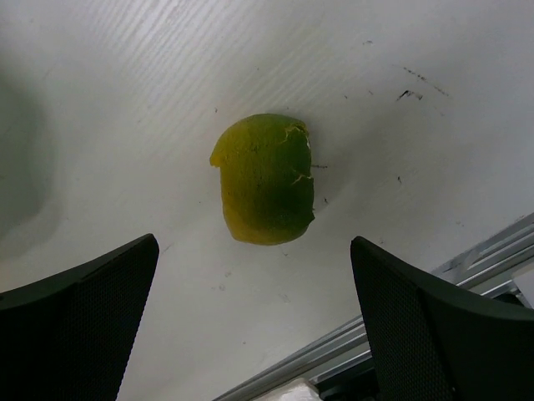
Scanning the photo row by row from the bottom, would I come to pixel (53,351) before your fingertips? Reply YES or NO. YES.
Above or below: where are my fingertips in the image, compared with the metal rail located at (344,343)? Above.
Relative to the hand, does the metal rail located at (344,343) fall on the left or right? Right.
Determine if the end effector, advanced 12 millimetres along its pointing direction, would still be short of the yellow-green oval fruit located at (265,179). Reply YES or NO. YES.
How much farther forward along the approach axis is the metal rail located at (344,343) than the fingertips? 10 millimetres.
